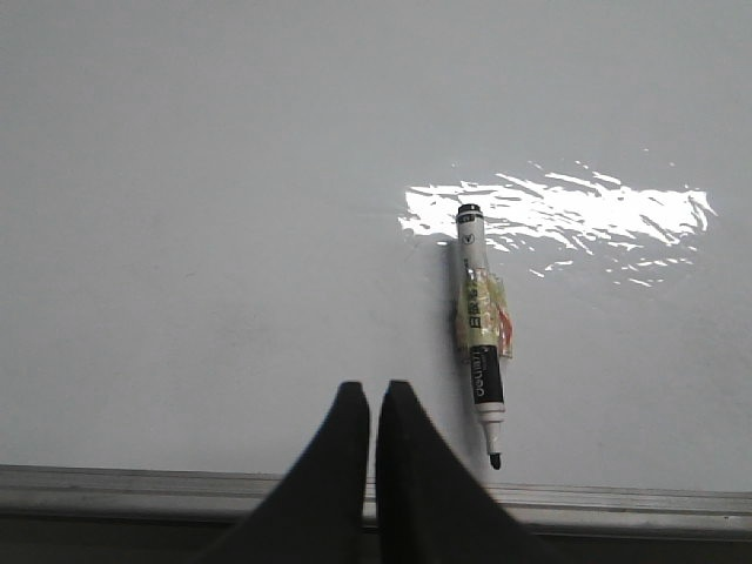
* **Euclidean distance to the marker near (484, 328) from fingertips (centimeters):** 18
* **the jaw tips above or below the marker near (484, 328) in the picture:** below
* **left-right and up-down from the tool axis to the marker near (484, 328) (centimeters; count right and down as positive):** (6, 6)
